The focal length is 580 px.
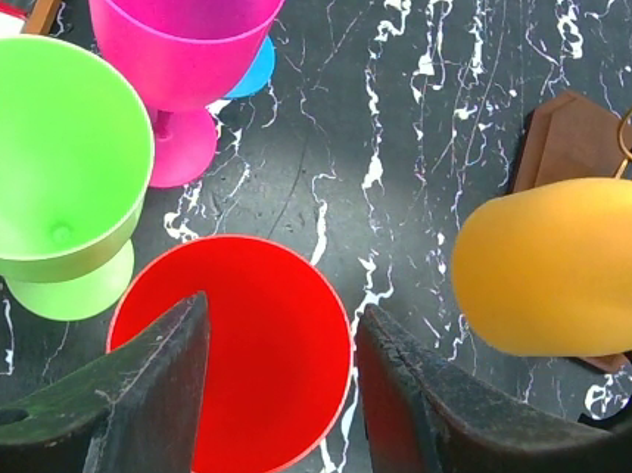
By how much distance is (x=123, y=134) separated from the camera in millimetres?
223

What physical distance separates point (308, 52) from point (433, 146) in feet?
0.388

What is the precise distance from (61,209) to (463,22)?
365mm

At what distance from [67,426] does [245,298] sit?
0.166m

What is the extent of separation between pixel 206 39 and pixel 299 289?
162 millimetres

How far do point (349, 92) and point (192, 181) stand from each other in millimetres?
141

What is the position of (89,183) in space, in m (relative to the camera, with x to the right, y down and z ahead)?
(-0.105, -0.025, 0.263)

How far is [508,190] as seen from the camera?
454 mm

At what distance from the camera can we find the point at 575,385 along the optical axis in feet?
1.395

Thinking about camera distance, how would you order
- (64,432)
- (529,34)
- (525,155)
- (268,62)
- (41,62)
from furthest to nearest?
(529,34)
(525,155)
(268,62)
(41,62)
(64,432)

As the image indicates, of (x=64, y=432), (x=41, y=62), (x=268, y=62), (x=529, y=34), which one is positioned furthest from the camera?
(x=529, y=34)

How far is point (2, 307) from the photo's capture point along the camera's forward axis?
0.320 meters

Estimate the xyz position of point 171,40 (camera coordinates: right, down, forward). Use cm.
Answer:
(-5.5, -7.4, 21.7)

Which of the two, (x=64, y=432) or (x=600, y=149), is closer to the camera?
(x=64, y=432)

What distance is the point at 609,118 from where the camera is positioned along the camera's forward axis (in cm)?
49.4

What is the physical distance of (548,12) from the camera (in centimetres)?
52.6

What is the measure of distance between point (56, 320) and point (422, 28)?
0.354 metres

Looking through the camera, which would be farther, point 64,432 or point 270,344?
point 270,344

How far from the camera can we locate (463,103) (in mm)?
465

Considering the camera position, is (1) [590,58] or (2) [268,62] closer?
(2) [268,62]

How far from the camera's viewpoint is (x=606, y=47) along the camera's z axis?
0.536 meters

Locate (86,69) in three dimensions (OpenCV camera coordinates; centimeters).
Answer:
(-8.5, -6.1, 20.9)

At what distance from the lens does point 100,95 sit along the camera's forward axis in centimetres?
21.7
